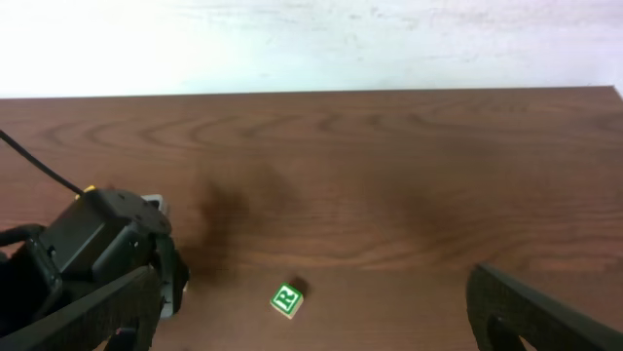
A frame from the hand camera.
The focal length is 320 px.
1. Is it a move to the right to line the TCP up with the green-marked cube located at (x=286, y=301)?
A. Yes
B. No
B
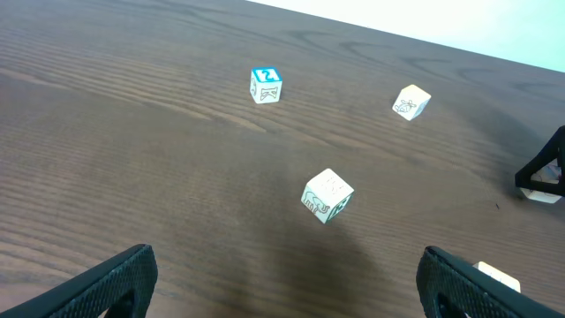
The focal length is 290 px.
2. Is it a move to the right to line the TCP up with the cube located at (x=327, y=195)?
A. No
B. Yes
B
